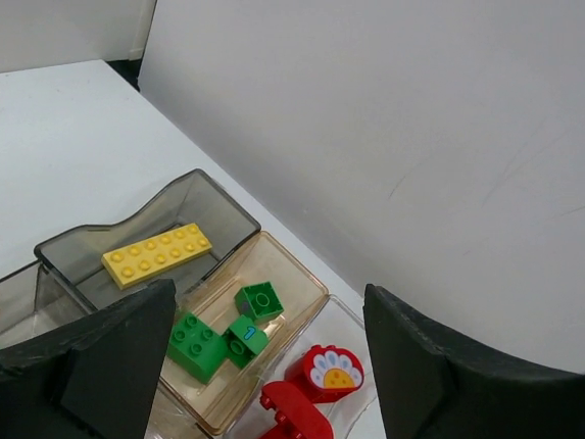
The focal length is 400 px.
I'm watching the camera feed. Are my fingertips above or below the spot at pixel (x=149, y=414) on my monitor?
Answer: above
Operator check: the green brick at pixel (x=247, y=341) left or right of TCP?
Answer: left
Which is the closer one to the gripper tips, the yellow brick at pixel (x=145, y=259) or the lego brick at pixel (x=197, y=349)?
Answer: lego brick
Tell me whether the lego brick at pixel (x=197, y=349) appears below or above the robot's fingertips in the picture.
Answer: below
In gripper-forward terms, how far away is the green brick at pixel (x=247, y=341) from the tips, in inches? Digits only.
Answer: 2.4
